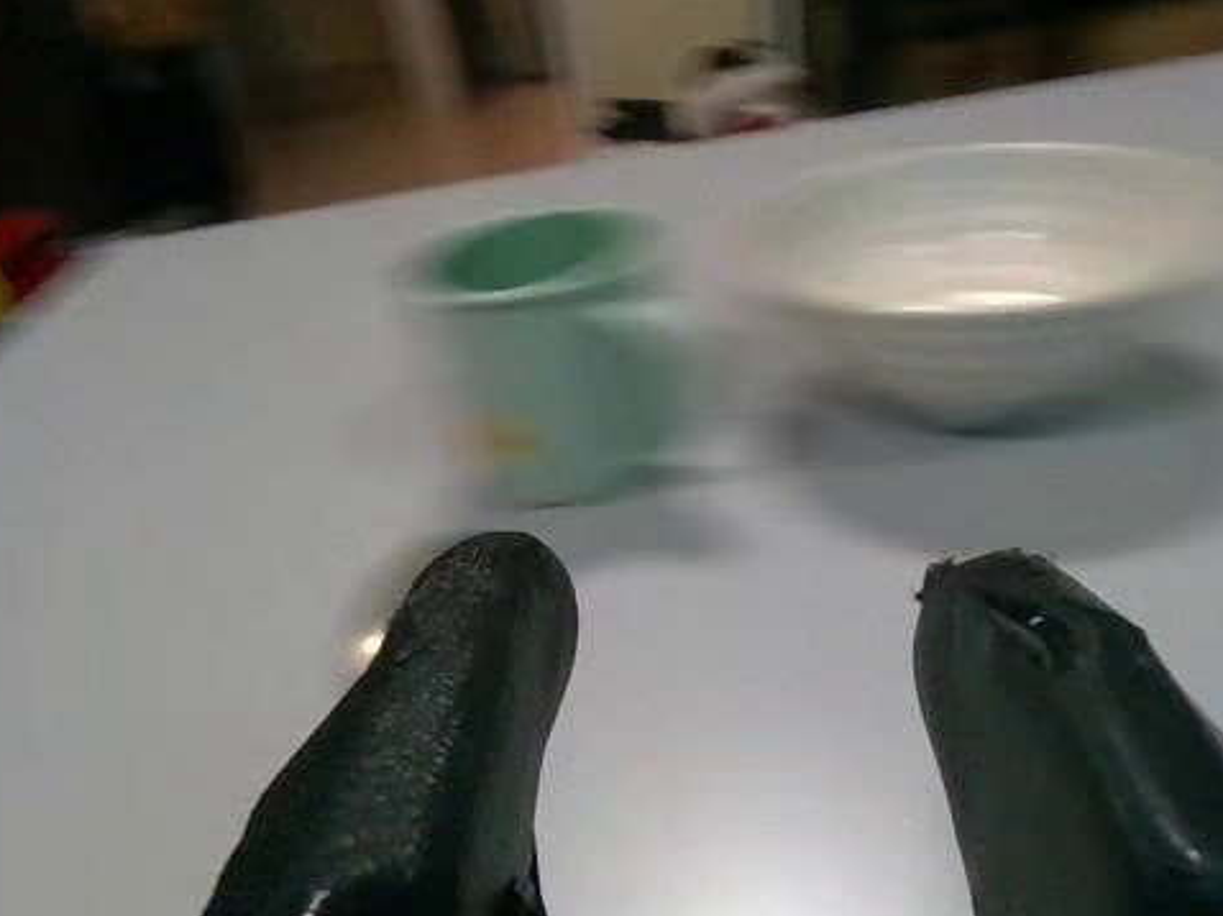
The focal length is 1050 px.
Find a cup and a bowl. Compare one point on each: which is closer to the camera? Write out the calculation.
Cup: at (564, 339), depth ≈ 31.1 cm
Bowl: at (973, 282), depth ≈ 39.9 cm
Depths: 31.1 < 39.9
Closer to the camera: cup
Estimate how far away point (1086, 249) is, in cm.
38.0
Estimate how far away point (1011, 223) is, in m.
0.398
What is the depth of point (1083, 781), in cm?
6.7
